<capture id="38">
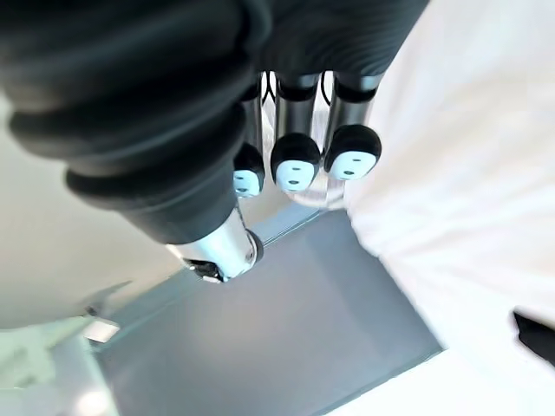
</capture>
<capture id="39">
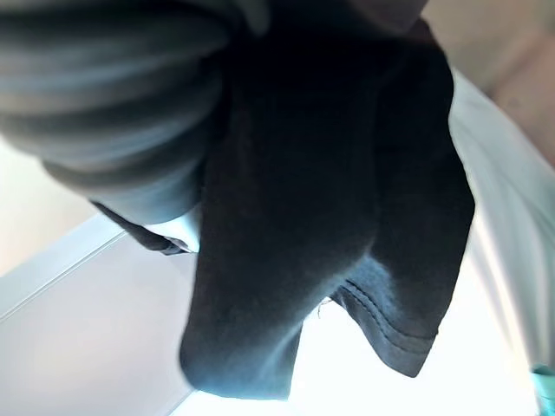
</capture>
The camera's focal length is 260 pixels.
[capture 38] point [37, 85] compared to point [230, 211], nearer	point [37, 85]
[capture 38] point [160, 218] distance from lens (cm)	8
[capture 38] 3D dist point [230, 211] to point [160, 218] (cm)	3
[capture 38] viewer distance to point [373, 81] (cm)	10
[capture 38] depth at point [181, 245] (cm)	11
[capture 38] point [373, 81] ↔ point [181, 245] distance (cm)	10
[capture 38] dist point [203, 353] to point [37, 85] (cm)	172
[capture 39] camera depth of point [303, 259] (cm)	8
